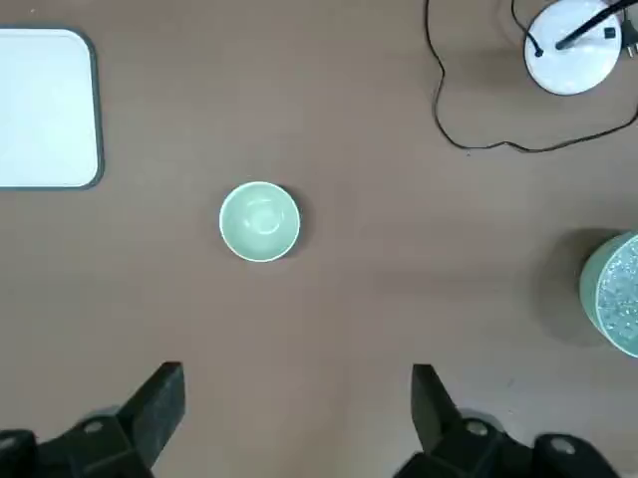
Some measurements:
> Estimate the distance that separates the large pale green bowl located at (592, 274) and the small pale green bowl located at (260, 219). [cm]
51.2
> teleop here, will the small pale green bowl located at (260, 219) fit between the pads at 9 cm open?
no
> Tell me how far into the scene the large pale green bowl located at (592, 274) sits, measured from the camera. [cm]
57.3
